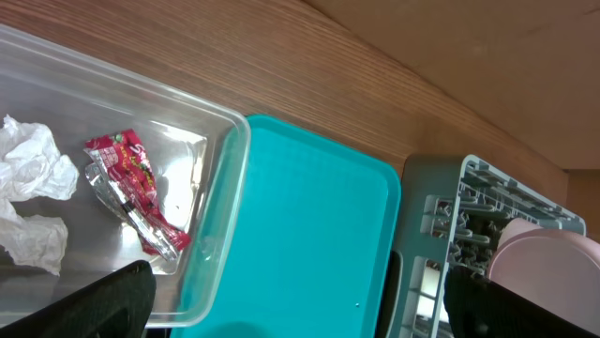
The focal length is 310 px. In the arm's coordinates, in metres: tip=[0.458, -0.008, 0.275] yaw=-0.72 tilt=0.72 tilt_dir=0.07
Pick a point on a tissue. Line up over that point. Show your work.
Tissue: pixel (38, 173)
Spot straight below the gripper: (166, 206)
Offset right in the image ≈ -0.107 m
Offset up in the image ≈ 0.034 m
Image right, in the arm's axes = (cos(yaw), sin(yaw)) = (cos(-0.72), sin(-0.72)) = (0.752, -0.659)
Image up, in the arm's axes = (-sin(yaw), cos(yaw)) = (0.659, 0.752)
Move = offset right × image right + offset up × image up = -0.107 × (0.752, -0.659) + 0.034 × (0.659, 0.752) = (-0.058, 0.096) m
New position = tip + move = (0.458, -0.008) + (-0.058, 0.096) = (0.400, 0.088) m
Length of the move = √((-0.058)² + 0.096²) = 0.112 m
Lined up before moving (within 0.02 m)? 0.112 ≥ 0.02, so no
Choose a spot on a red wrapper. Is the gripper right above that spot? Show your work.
Red wrapper: pixel (117, 150)
Spot straight below the gripper: (166, 206)
Offset right in the image ≈ -0.048 m
Offset up in the image ≈ 0.056 m
Image right, in the arm's axes = (cos(yaw), sin(yaw)) = (cos(-0.72), sin(-0.72)) = (0.752, -0.659)
Image up, in the arm's axes = (-sin(yaw), cos(yaw)) = (0.659, 0.752)
Move = offset right × image right + offset up × image up = -0.048 × (0.752, -0.659) + 0.056 × (0.659, 0.752) = (0.001, 0.074) m
New position = tip + move = (0.458, -0.008) + (0.001, 0.074) = (0.459, 0.066) m
Length of the move = √(0.001² + 0.074²) = 0.074 m
Lined up (within 0.02 m)? 0.074 ≥ 0.02, so no
